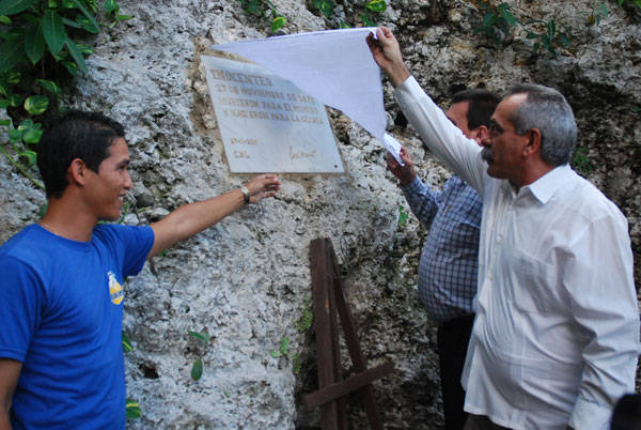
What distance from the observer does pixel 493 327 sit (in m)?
1.90

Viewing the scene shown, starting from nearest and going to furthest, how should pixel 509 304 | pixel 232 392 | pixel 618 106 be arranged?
1. pixel 509 304
2. pixel 232 392
3. pixel 618 106

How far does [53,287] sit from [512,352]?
4.88 ft

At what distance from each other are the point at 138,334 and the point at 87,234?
670mm

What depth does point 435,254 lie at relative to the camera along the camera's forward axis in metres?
2.61

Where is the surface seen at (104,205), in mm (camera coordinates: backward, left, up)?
(-1646, 685, 29)

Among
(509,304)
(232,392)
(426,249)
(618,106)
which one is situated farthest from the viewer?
(618,106)

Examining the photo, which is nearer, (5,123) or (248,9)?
(5,123)

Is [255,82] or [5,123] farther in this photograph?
[255,82]

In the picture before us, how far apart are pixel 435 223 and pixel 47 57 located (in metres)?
2.03

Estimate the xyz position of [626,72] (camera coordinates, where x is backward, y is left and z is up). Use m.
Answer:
(-4.18, -2.46, 1.15)

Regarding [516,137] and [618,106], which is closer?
[516,137]

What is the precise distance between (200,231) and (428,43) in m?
2.78

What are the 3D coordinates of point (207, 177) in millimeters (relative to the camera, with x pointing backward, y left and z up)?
(-2545, 551, 185)

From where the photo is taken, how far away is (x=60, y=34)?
213cm

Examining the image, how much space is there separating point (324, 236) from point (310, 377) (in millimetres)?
874

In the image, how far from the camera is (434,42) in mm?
4180

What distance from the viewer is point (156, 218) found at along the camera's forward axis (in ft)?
7.77

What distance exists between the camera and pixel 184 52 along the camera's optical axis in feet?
8.89

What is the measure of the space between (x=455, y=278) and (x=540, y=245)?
29.1 inches

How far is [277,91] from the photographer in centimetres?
291

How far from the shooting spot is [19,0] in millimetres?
2023

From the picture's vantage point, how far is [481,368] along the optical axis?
1.97 meters
